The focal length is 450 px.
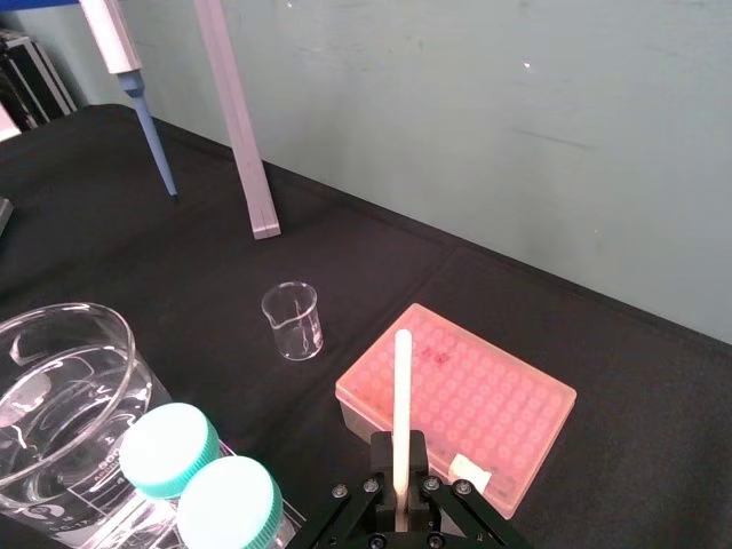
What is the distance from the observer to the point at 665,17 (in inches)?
17.95

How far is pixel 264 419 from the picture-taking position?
1.028 ft

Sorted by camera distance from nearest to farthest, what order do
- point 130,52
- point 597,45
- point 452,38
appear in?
point 130,52 < point 597,45 < point 452,38

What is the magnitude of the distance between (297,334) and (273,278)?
103 millimetres

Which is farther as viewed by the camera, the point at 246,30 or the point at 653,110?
the point at 246,30

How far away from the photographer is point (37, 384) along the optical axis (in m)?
0.23

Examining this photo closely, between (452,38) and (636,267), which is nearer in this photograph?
(452,38)

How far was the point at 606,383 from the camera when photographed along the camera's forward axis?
31.9 cm

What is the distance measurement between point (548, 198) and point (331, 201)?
35.5cm

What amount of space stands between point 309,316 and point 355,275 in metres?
0.10

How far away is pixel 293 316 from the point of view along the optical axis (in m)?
0.34

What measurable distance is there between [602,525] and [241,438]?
8.98 inches

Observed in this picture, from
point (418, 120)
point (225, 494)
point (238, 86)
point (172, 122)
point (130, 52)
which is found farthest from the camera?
point (172, 122)

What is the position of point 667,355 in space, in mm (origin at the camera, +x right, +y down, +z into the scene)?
(221, 55, 332)

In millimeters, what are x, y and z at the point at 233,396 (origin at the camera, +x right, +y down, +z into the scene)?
(-99, 83, 327)

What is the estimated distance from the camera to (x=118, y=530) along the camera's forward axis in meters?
0.22

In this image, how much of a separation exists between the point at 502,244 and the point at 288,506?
603 millimetres

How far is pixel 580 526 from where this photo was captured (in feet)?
0.84

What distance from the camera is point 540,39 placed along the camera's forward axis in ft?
1.76

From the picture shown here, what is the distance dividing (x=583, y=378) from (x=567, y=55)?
404 mm

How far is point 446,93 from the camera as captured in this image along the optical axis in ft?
2.15

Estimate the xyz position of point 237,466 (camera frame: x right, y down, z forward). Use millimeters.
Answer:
(-49, 68, 164)

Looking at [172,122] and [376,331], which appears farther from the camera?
[172,122]
